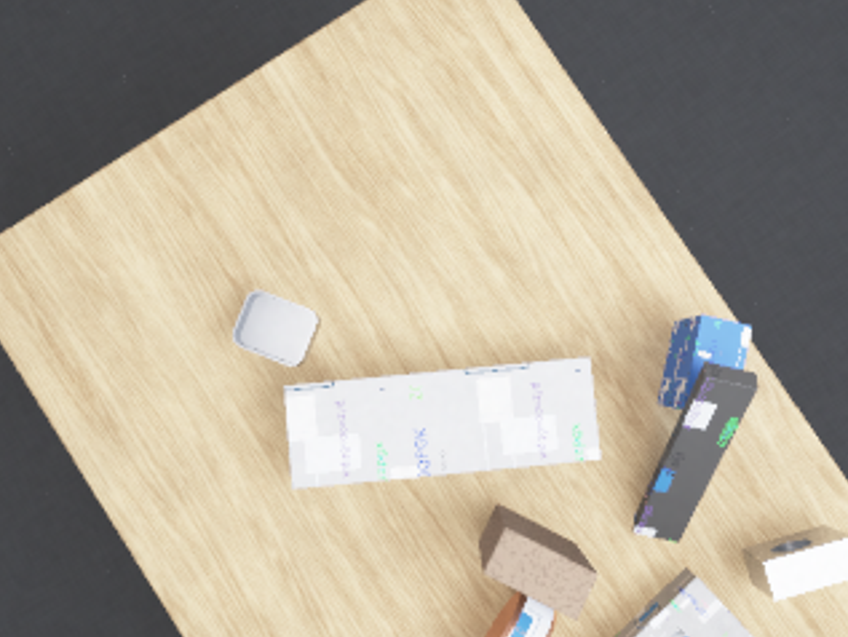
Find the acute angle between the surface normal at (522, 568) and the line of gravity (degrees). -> 0 degrees
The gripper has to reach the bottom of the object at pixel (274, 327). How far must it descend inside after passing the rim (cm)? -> 2.8 cm
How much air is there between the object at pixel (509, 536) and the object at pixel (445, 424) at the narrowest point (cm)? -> 3.5 cm
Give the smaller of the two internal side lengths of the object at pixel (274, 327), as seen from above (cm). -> 4.8 cm
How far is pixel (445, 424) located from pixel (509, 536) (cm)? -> 12.2 cm
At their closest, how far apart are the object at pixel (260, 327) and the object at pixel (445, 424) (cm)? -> 1.6 cm
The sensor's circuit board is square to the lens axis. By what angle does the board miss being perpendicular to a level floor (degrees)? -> 87 degrees
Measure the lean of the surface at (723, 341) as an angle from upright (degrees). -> 90 degrees
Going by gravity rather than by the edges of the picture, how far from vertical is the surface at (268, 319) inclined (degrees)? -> 90 degrees
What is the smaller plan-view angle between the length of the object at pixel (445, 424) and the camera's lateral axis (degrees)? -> 5 degrees
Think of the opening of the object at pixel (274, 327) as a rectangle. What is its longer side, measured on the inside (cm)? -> 6.1 cm
